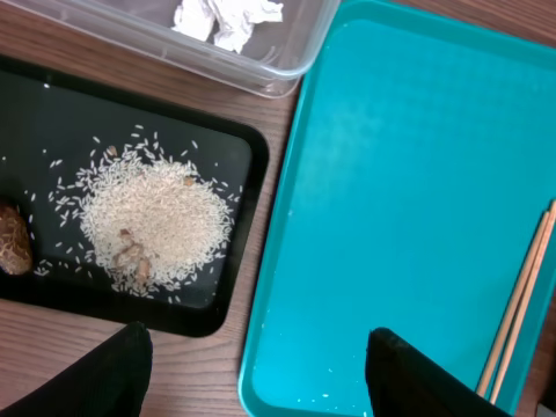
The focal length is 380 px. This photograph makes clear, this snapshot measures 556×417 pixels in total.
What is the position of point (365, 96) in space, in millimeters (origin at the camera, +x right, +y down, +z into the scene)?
(81, -104, 353)

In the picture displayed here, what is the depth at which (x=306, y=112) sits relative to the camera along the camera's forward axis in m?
0.34

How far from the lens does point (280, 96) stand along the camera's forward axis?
1.113ft

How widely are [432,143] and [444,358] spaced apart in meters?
0.23

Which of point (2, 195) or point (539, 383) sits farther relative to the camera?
point (539, 383)

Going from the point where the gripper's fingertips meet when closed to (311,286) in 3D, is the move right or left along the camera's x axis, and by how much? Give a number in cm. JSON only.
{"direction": "right", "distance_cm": 3.7}

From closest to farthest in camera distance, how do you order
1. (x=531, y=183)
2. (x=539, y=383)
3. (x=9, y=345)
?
1. (x=9, y=345)
2. (x=531, y=183)
3. (x=539, y=383)

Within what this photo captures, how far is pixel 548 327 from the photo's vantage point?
0.42m

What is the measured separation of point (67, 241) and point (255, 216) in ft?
0.56

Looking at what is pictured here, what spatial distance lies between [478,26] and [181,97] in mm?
288

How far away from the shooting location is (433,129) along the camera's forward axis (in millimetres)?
368

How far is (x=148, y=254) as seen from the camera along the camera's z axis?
33.6cm

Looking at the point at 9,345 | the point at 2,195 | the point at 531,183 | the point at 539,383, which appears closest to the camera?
the point at 2,195

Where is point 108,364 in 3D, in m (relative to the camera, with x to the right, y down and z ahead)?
(-0.032, 0.029, 0.069)

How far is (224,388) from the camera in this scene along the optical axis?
37.3cm

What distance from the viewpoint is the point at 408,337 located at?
1.303 feet

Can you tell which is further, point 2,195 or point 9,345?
point 9,345

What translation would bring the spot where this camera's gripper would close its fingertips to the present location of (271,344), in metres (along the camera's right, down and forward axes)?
(-0.001, 0.101, 0.279)

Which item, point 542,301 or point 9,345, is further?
point 542,301

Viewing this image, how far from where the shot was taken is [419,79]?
35.9 cm

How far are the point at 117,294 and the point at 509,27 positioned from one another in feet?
1.47

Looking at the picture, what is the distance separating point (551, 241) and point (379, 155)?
211 millimetres

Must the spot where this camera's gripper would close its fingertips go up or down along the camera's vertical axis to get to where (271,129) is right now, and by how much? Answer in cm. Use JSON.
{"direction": "up", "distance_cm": 10.6}

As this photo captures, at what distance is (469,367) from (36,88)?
1.657 feet

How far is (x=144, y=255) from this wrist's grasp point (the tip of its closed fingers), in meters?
0.27

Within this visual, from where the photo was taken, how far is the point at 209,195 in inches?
13.35

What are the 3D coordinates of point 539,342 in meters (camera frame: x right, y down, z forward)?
(0.287, 0.147, 0.423)
